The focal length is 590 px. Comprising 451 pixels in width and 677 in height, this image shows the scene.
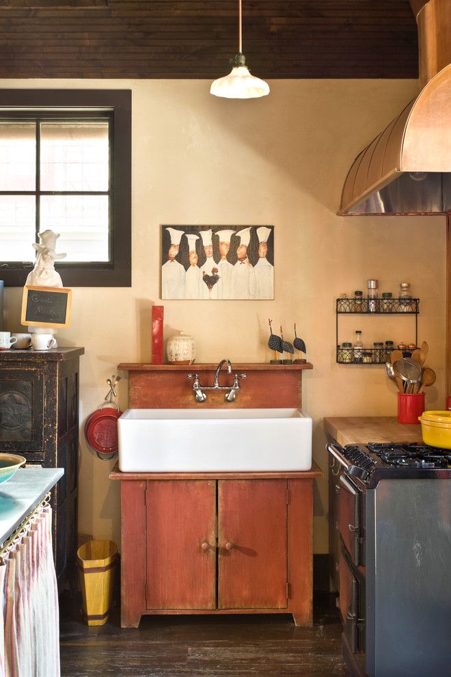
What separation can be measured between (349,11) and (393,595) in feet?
9.45

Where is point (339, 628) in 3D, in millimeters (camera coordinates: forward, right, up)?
(3008, 576, -1468)

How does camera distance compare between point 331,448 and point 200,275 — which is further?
point 200,275

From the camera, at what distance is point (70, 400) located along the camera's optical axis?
3248mm

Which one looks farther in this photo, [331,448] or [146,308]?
[146,308]

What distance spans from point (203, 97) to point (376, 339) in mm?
1742

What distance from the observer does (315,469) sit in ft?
10.1

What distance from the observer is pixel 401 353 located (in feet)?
11.1

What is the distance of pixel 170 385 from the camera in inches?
134

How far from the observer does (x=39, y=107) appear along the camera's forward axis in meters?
3.46

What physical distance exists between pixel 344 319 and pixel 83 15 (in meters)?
2.21

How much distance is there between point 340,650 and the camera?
2.80 metres

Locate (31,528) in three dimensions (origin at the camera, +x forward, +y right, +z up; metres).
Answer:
(1.79, -0.58, -0.57)

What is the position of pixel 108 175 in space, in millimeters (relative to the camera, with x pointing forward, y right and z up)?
(3562, -702, 977)

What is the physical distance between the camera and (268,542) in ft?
10.00

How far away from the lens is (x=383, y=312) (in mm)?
3473

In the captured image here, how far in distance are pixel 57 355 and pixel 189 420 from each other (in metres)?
0.74

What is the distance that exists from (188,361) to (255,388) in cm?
43

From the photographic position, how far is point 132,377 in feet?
11.2

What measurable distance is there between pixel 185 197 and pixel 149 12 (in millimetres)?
982

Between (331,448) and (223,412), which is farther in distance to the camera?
(223,412)
